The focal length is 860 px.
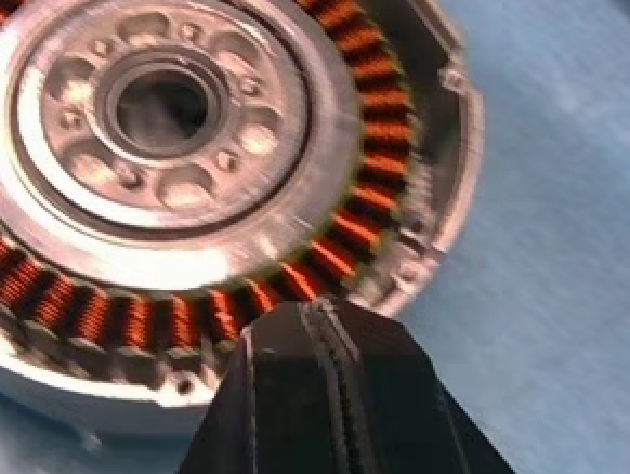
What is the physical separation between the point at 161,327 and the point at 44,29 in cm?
5.3

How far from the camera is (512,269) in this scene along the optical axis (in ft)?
0.541

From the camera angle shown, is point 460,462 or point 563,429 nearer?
point 460,462

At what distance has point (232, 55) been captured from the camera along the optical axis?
0.141 metres

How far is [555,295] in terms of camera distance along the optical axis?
16.5 centimetres

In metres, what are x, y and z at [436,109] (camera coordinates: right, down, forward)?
(0.020, -0.021, 0.143)

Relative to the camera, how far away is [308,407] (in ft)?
0.238

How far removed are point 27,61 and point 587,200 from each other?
0.110m

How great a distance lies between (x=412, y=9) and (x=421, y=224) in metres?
0.038

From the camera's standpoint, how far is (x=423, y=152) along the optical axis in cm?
14.2

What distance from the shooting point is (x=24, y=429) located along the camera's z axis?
0.435 ft

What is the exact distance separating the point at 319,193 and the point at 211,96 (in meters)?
0.024

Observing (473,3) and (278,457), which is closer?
(278,457)

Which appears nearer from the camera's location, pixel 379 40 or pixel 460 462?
pixel 460 462

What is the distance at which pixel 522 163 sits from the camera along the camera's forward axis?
0.175 meters

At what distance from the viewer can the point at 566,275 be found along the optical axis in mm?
167

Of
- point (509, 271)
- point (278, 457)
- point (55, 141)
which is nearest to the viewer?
point (278, 457)

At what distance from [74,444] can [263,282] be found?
40 mm

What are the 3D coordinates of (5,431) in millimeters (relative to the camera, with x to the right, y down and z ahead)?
(-49, 31, 132)

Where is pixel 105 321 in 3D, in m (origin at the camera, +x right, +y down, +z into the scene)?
(-0.030, 0.012, 0.122)

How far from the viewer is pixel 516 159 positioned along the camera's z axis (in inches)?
6.91

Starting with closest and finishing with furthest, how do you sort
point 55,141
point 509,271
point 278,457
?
point 278,457
point 55,141
point 509,271
